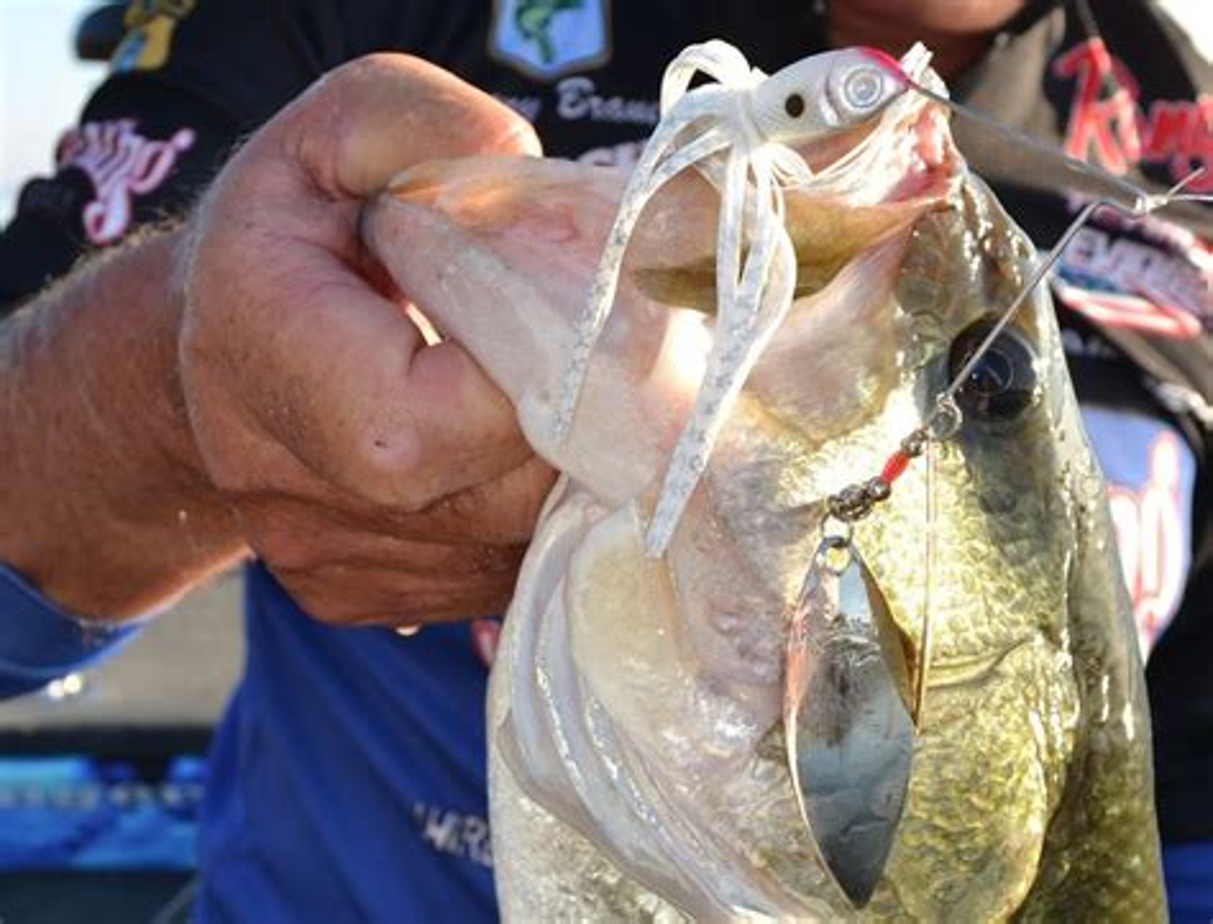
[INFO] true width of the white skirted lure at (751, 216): 3 cm.
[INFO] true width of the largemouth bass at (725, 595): 14 cm.
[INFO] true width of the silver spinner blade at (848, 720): 2 cm.
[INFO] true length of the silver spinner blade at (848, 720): 6 cm.
